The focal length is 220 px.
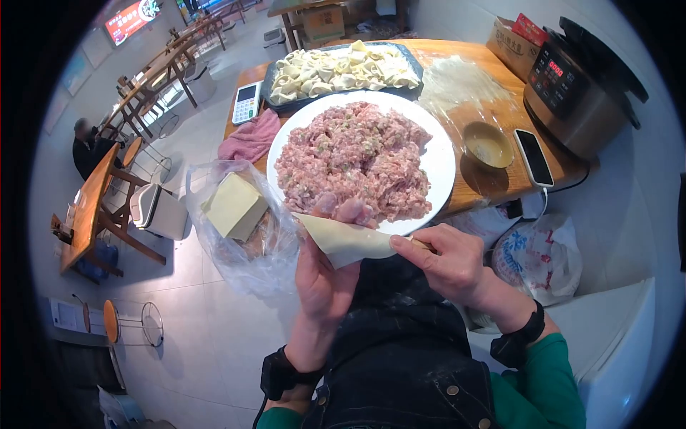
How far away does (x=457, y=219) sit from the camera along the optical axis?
0.88 metres

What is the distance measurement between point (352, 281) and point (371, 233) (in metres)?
0.07

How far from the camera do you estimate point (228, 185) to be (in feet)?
1.14

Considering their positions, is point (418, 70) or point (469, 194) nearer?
point (469, 194)

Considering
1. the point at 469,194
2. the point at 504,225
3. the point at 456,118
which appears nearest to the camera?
the point at 469,194

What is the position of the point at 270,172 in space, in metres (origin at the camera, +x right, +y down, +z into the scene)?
(-0.170, -0.095, 0.379)

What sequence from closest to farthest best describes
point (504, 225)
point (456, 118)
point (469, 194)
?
point (469, 194), point (456, 118), point (504, 225)

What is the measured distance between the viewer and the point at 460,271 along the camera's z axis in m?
0.20

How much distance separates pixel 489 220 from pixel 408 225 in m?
0.66

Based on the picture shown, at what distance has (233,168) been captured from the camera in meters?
0.36

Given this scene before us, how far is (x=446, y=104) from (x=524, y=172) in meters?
0.26

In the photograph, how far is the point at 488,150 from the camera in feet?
1.27

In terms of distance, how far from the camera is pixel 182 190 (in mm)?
1346

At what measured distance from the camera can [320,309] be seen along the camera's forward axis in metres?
0.22

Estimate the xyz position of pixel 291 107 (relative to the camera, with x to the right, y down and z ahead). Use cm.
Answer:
(-16.7, -27.6, 45.5)

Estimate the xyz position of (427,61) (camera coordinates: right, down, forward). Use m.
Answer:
(0.216, -0.530, 0.551)

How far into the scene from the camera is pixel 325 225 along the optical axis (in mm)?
195

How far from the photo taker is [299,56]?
1.626 ft

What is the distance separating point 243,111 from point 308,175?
339 millimetres

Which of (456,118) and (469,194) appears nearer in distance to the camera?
(469,194)

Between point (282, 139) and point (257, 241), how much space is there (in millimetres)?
210

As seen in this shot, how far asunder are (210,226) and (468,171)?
0.53 m
